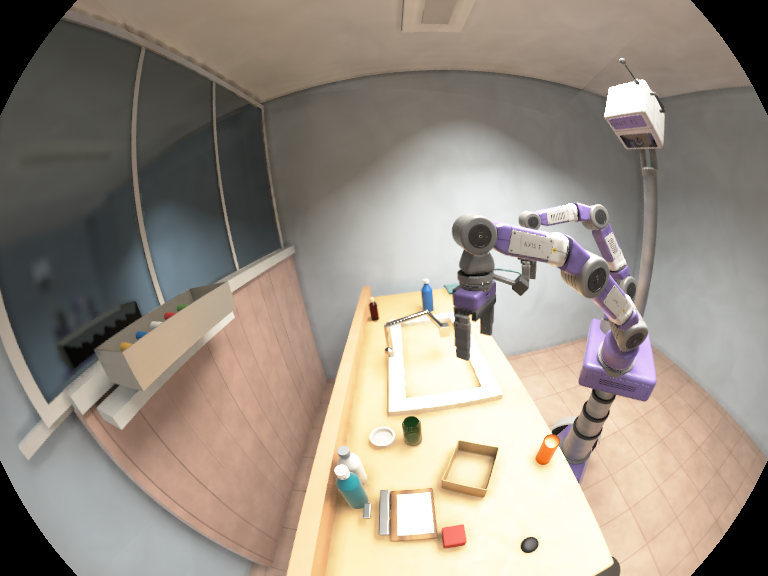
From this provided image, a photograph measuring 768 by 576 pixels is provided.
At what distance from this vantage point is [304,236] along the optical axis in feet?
6.366

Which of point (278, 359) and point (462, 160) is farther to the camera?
point (462, 160)

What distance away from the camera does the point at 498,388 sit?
0.791 metres

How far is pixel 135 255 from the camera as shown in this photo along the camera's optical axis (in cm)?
59.0

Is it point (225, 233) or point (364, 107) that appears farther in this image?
point (364, 107)

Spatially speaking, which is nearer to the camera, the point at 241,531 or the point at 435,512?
the point at 435,512

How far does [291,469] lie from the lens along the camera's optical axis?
1311mm

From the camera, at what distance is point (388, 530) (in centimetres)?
38.2

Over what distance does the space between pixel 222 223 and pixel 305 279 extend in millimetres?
973

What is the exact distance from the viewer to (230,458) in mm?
826

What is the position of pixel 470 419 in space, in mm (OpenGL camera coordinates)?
(282, -429, -718)

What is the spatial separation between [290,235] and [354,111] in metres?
1.115

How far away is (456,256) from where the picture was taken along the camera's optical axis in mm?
1969

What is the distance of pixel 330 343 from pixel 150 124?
83.70 inches

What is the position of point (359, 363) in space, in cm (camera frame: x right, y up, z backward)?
(-11.2, -34.5, -112.1)

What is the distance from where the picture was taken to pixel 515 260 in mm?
1962

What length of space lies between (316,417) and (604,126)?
388.5 centimetres

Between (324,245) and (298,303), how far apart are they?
0.523 m

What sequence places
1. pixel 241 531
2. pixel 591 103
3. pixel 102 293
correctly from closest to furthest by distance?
1. pixel 102 293
2. pixel 241 531
3. pixel 591 103

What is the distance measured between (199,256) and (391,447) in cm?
113.2

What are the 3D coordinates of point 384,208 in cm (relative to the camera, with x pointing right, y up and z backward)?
(0.4, 60.2, -185.8)

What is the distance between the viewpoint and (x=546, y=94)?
143.6 centimetres

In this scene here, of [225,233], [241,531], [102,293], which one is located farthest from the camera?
[225,233]
